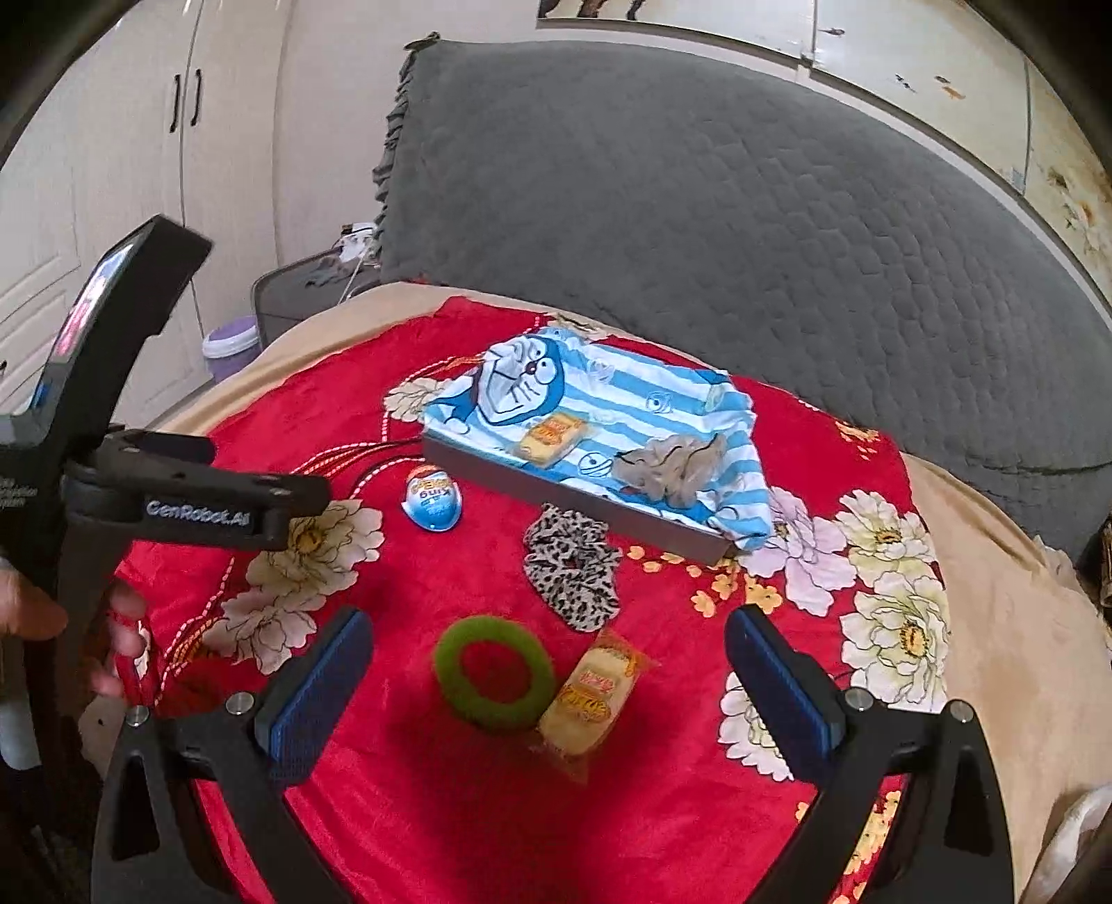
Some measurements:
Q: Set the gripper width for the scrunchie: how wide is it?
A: 2.7 in
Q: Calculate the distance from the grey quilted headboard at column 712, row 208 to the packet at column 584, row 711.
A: 29.0 in
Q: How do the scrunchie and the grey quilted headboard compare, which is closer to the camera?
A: The scrunchie
